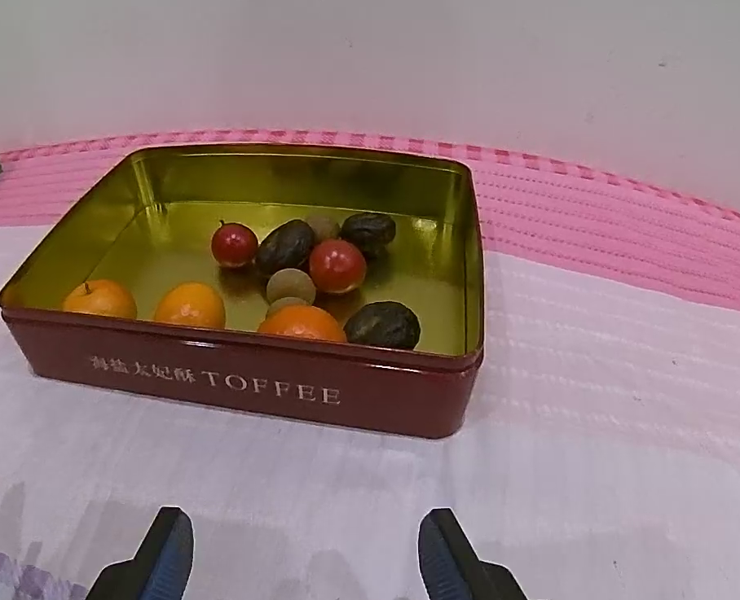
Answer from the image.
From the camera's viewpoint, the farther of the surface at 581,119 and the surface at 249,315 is the surface at 581,119.
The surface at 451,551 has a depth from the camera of 90 millimetres.
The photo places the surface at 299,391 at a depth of 201 millimetres.
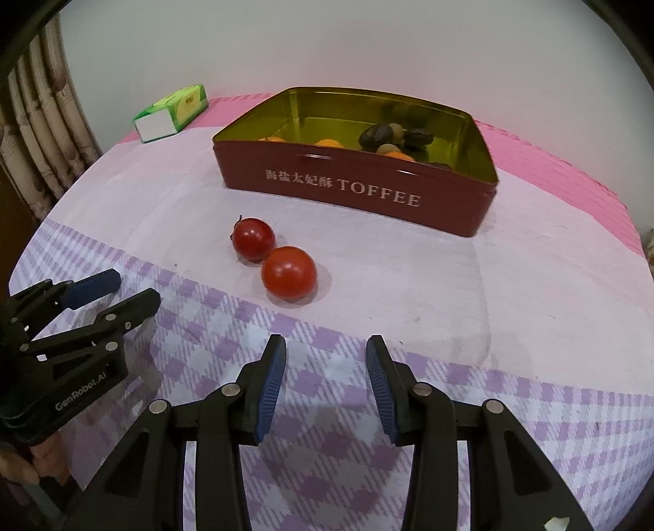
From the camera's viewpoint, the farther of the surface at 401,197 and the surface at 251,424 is the surface at 401,197.
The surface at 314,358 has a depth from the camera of 127 millimetres.
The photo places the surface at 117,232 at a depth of 195 millimetres.
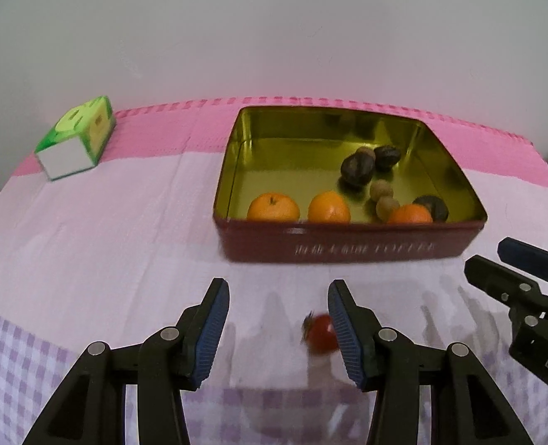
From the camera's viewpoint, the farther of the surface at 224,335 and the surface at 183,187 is the surface at 183,187.
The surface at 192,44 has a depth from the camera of 320 millimetres.
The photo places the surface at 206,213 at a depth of 236 millimetres.
